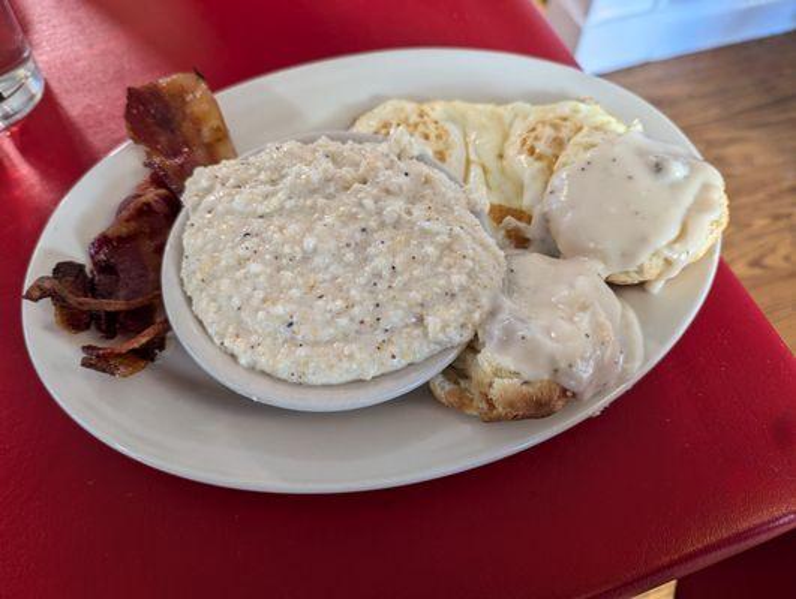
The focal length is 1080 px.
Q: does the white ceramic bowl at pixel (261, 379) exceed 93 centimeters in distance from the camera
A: no
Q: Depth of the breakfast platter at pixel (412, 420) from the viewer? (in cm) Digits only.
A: 45.3
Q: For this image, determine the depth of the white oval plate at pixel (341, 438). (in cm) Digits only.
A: 44.9
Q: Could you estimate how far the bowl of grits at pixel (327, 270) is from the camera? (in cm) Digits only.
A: 45.1
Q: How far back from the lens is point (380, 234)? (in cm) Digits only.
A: 45.7
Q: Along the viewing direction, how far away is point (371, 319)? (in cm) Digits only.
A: 43.8
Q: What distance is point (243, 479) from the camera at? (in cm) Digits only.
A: 43.1
